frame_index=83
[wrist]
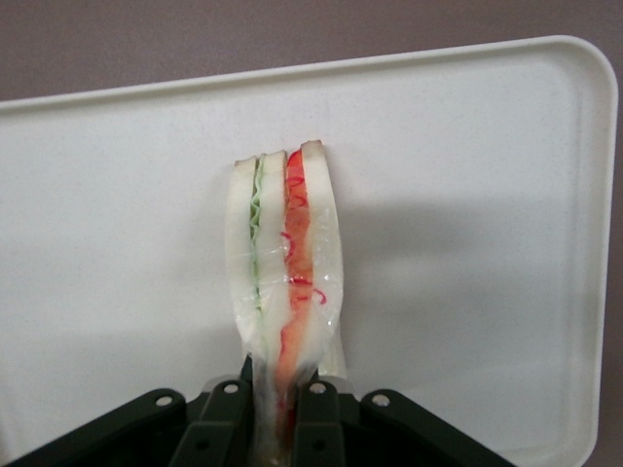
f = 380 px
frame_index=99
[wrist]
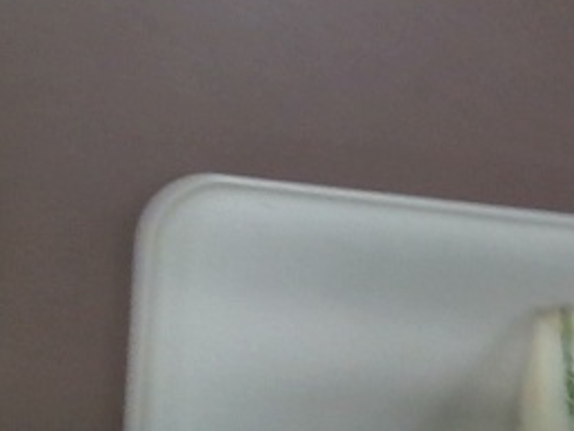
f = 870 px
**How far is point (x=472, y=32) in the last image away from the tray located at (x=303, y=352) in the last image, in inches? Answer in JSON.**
{"answer_in": 6.4}

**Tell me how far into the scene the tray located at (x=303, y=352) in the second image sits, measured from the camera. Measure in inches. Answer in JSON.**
{"answer_in": 15.7}

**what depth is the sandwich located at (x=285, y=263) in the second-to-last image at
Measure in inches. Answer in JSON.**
{"answer_in": 5.8}

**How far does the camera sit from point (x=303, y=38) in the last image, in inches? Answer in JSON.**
{"answer_in": 14.9}

